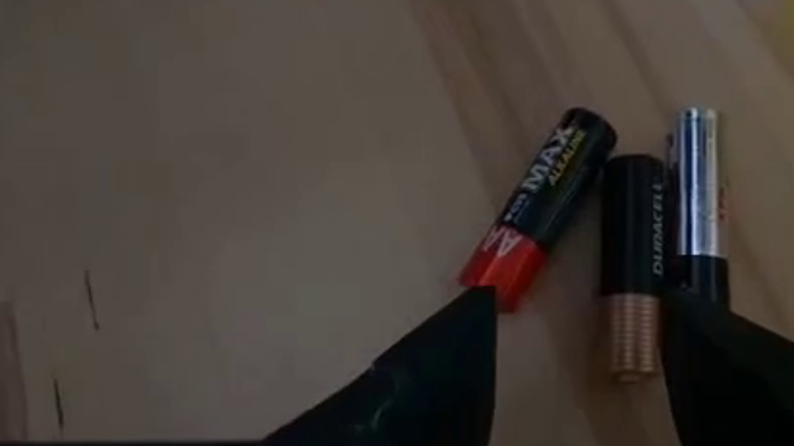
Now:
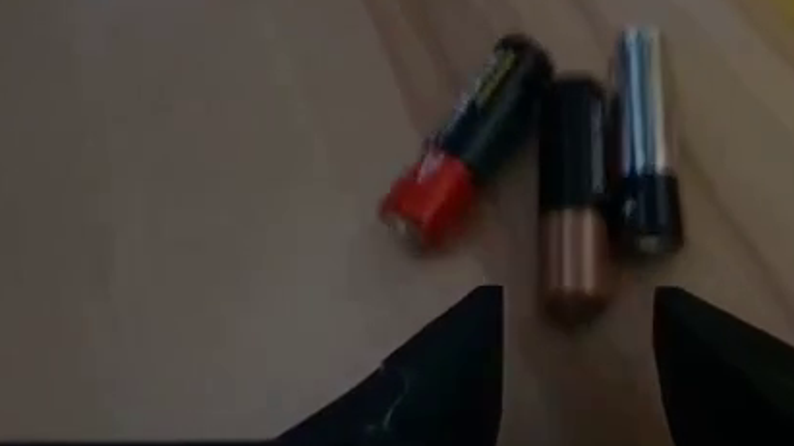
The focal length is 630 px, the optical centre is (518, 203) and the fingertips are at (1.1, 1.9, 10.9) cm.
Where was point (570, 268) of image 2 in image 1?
[630, 347]
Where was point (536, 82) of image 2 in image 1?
[600, 153]
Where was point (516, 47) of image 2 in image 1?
[583, 124]
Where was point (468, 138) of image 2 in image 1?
[539, 218]
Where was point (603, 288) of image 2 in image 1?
[658, 365]
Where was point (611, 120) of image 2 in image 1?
[669, 201]
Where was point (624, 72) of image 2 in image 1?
[683, 152]
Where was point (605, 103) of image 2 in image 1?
[664, 183]
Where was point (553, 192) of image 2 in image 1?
[614, 271]
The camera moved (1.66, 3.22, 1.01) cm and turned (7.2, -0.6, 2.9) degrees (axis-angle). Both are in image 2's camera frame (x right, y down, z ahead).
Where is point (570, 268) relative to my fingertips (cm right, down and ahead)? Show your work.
Same point in image 1: (630, 347)
Lens distortion: small
Corrected for the turn = (630, 347) rotated by (-7.2, 0.6, -2.9) degrees = (651, 427)
Disparity in y = 427 − 268 = 159 px
Pixels from centre = 427 − 203 = 224 px
Depth = (focal length × move down − pixels from centre × move ahead) / disparity = (630 × 3.22 − 224 × 1.01) / 159 = (2028.6 − 226.24) / 159 = 1802.36 / 159 = 11.3 cm
Right of the camera = (x − centre x) × depth / focal length = (570 − 518) × 11.3 / 630 = 0.9 cm
Down from the camera = (y − centre y) × depth / focal length = (268 − 203) × 11.3 / 630 = 1.2 cm
From the fingertips = (right, down, depth) − fingertips = (0.9, 1.2, 11.3) − (1.1, 1.9, 10.9) = (-0.2, -0.7, 0.4) cm
Is that point where the fingertips would close? maybe
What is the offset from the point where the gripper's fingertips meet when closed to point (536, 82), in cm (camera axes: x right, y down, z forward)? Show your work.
Same point in image 1: (600, 153)
Lens distortion: small
Corrected for the turn = (600, 153) rotated by (-7.2, 0.6, -2.9) degrees = (606, 228)
Disparity in y = 228 − 82 = 146 px
Pixels from centre = 228 − 203 = 25 px
Depth = (focal length × move down − pixels from centre × move ahead) / disparity = (630 × 3.22 − 25 × 1.01) / 146 = (2028.6 − 25.25) / 146 = 2003.35 / 146 = 13.7 cm
Right of the camera = (x − centre x) × depth / focal length = (536 − 518) × 13.7 / 630 = 0.4 cm
Down from the camera = (y − centre y) × depth / focal length = (82 − 203) × 13.7 / 630 = -2.6 cm
From the fingertips = (right, down, depth) − fingertips = (0.4, -2.6, 13.7) − (1.1, 1.9, 10.9) = (-0.7, -4.5, 2.8) cm
Is that point where the fingertips would close? no
